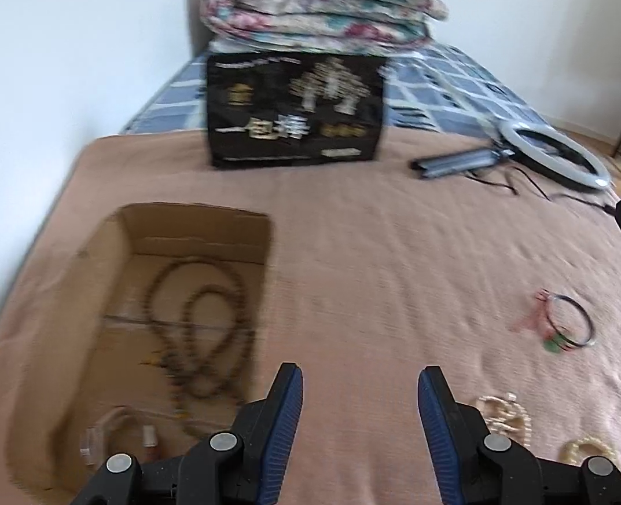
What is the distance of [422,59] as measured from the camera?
1.03 metres

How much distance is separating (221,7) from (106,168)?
0.70 metres

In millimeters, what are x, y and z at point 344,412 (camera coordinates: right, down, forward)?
(23, 117, 245)

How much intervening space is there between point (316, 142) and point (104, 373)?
0.36m

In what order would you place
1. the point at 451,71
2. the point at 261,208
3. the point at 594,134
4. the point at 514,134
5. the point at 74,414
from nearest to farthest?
the point at 74,414 < the point at 261,208 < the point at 514,134 < the point at 451,71 < the point at 594,134

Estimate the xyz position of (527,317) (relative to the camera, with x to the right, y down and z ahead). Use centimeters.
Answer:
(21.6, 6.2, 30.6)

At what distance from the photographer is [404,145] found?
0.52 meters

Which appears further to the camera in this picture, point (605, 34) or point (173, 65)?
point (605, 34)

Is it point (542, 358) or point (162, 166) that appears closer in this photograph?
point (542, 358)

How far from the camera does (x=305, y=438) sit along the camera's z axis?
231 millimetres

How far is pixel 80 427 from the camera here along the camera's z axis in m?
0.21

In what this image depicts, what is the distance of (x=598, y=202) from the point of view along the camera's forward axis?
474 millimetres

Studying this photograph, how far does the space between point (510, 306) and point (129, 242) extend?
39.1 centimetres

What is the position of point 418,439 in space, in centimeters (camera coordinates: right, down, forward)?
(7.7, 13.7, 22.8)

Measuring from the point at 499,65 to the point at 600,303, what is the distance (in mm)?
1579

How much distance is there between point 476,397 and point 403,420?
6.7 centimetres

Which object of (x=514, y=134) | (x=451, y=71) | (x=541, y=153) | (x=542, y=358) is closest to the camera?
(x=542, y=358)

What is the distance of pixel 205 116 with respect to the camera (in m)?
0.41

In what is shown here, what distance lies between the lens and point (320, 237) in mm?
376

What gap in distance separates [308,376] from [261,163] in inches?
11.74

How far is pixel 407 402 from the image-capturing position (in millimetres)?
249

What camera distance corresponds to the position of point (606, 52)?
1.20m
